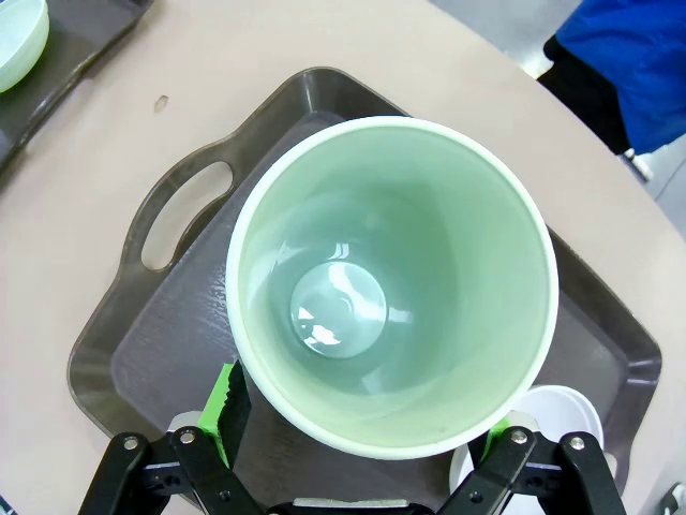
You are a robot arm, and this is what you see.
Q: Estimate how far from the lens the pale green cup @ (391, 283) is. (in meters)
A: ~0.204 meters
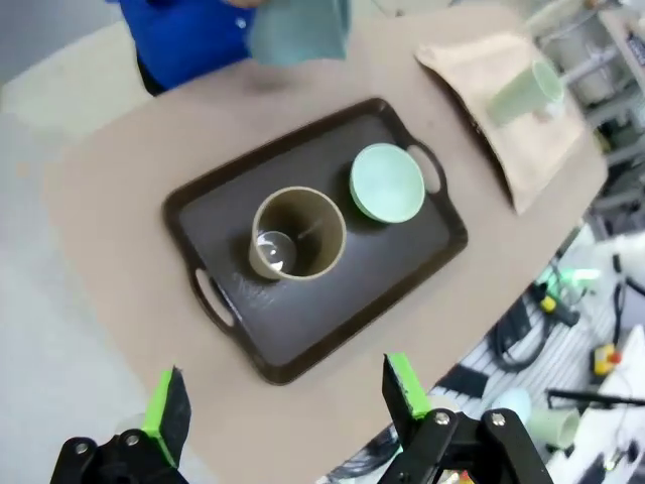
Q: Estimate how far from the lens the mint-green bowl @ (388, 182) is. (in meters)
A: ~0.493 meters
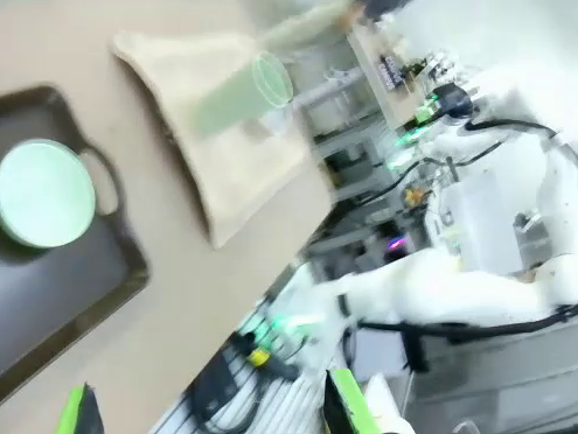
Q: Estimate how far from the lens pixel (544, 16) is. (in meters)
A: ~3.826 meters
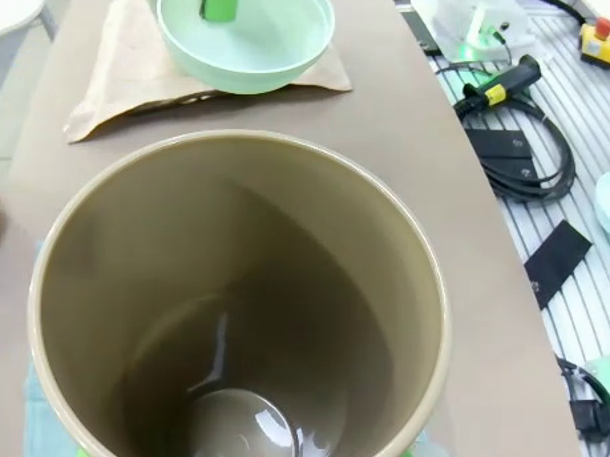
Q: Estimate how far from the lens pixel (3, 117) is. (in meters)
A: ~1.991 meters
